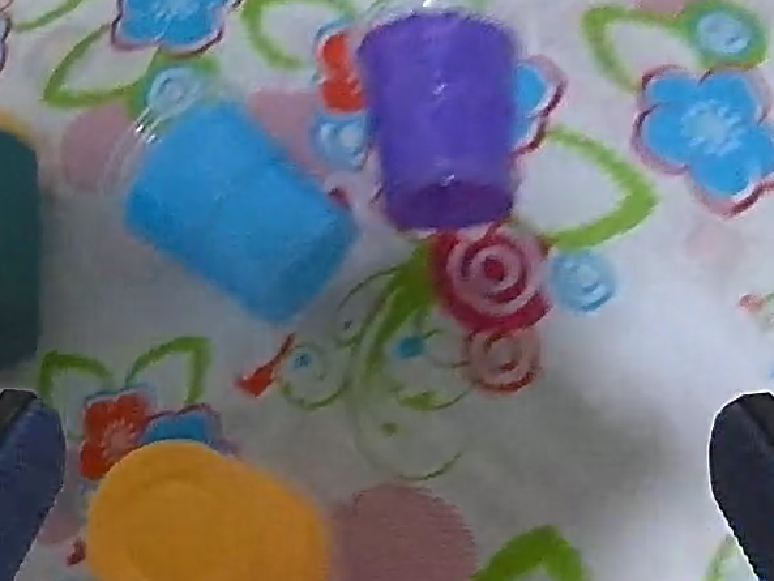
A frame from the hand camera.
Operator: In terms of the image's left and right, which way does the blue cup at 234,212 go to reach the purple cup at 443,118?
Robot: right
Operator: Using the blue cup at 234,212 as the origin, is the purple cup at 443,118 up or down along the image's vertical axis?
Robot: up
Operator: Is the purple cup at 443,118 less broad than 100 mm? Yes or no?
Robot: yes
